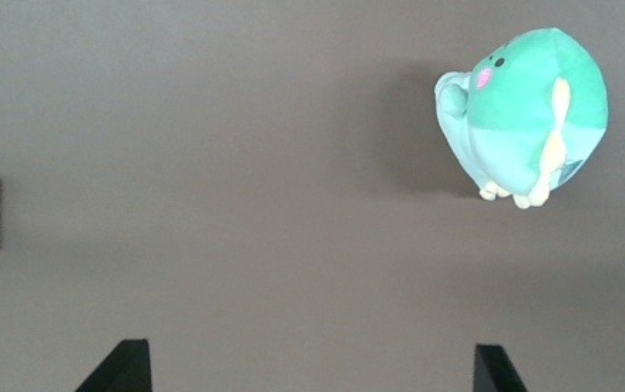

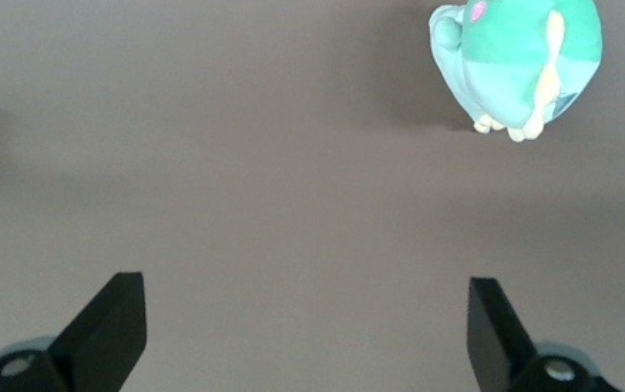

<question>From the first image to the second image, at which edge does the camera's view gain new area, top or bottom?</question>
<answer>bottom</answer>
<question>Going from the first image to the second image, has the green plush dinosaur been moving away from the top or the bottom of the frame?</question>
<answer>the bottom</answer>
